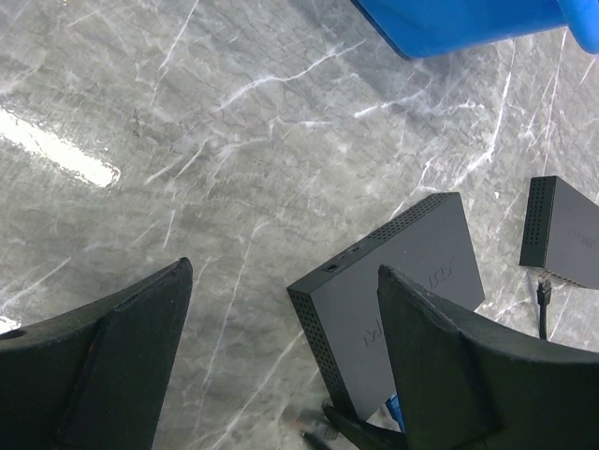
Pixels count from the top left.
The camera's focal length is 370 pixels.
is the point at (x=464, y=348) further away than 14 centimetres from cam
No
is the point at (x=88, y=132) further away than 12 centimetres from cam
Yes
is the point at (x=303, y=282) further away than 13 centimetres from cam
Yes
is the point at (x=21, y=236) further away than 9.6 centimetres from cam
Yes
